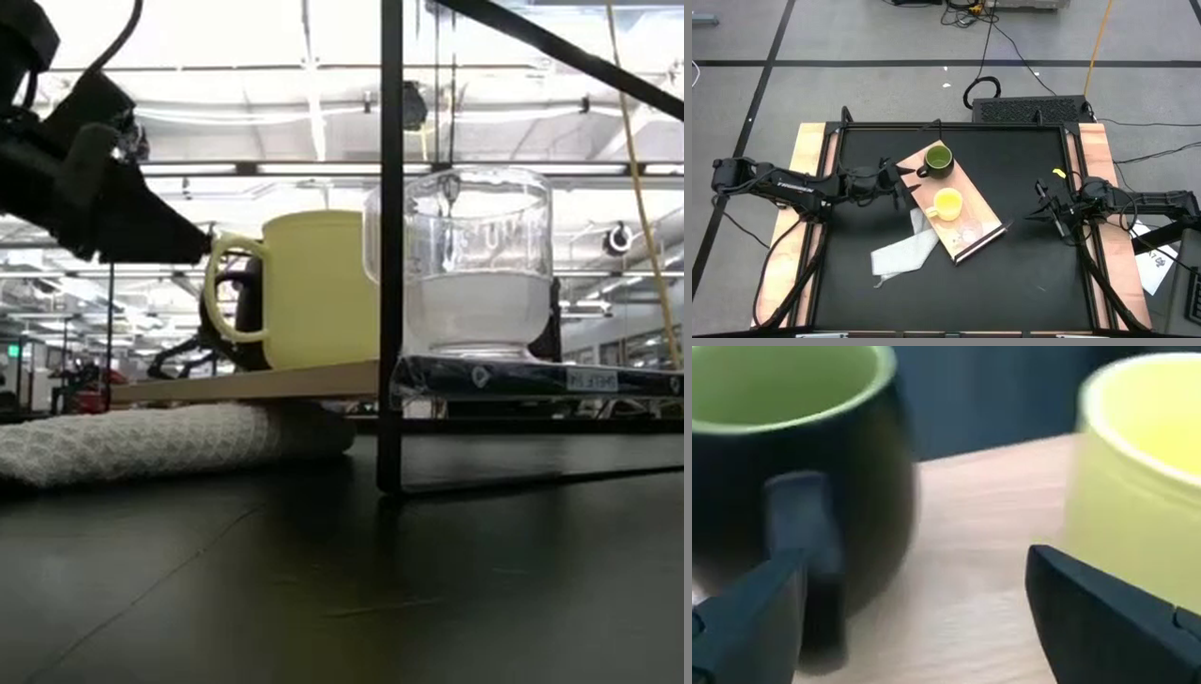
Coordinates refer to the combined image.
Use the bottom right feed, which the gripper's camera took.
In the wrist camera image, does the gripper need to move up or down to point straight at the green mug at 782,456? up
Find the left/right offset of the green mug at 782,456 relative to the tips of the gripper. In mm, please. left by 37
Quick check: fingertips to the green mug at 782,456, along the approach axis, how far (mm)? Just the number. 41
